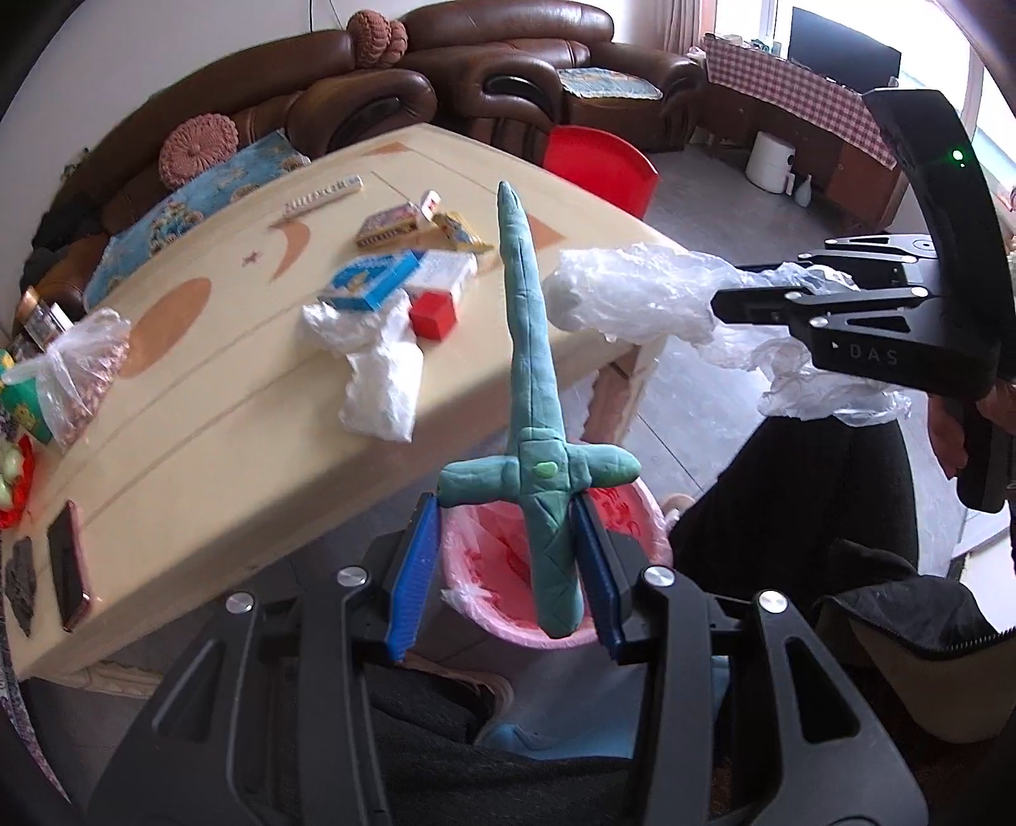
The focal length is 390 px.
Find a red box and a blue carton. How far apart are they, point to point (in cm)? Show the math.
Red box: pixel (432, 317), depth ≈ 31.2 cm
Blue carton: pixel (373, 279), depth ≈ 30.6 cm
Gap across the image ≈ 6.3 cm
Depth gap = 31.2 - 30.6 = 0.6 cm
Distance = √(gap across the image² + depth gap²) = √(6.3² + 0.6²) = 6.3 cm
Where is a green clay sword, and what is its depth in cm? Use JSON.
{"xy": [533, 354], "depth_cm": 13.8}
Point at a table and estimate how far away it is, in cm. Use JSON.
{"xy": [209, 408], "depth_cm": 31.1}
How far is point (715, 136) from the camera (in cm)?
172.2
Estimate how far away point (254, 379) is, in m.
0.33
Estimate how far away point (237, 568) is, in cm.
27.3
